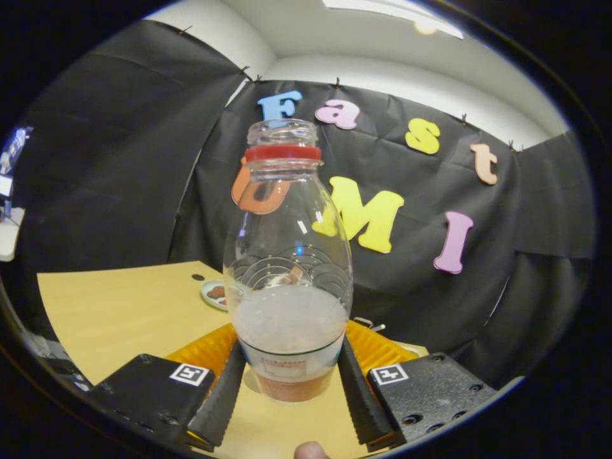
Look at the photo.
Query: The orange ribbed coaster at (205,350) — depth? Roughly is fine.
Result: 0.09 metres, roughly.
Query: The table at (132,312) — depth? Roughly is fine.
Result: 0.35 metres, roughly.
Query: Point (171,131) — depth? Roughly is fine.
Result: 0.86 metres, roughly.
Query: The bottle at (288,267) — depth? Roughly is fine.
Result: 0.08 metres, roughly.
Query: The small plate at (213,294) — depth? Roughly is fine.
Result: 0.60 metres, roughly.
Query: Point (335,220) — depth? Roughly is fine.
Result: 0.09 metres, roughly.
